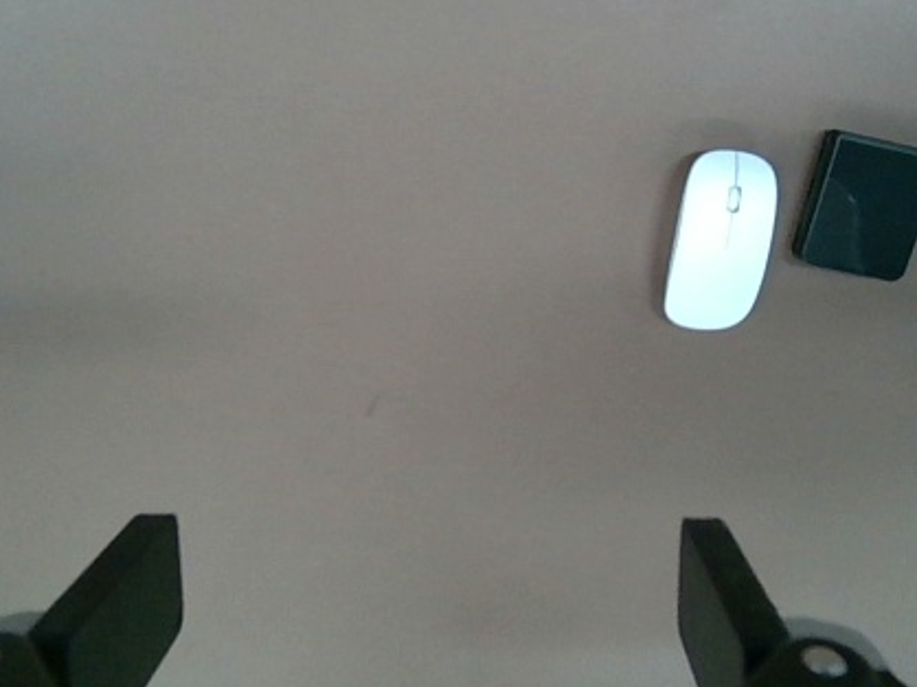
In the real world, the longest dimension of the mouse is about 11.0 cm.
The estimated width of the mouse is 5.7 cm.
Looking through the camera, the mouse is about 49.9 cm away.
